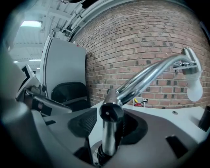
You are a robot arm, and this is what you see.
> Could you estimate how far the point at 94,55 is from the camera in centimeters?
64.4 cm
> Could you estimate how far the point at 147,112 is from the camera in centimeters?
29.1 cm
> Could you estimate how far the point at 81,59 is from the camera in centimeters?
60.6 cm
